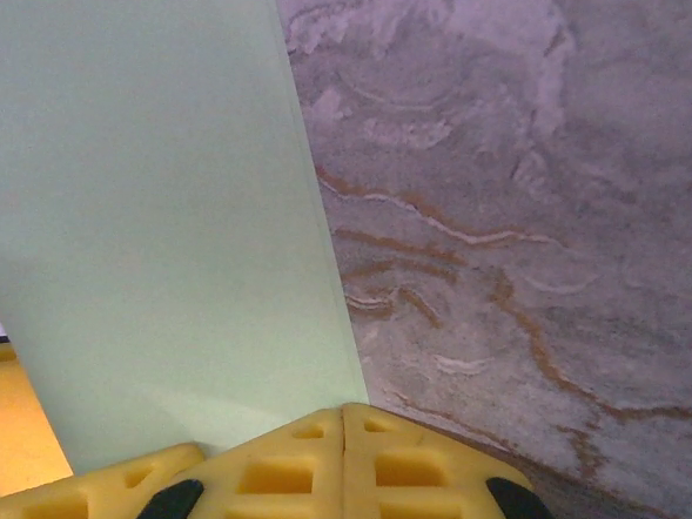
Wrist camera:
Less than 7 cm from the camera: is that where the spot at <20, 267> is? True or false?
false

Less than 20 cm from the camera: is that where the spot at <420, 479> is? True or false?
true

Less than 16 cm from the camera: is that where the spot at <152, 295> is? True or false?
true

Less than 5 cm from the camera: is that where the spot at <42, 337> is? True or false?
false

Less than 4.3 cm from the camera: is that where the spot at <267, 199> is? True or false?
false

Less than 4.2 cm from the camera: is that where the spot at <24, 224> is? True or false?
false

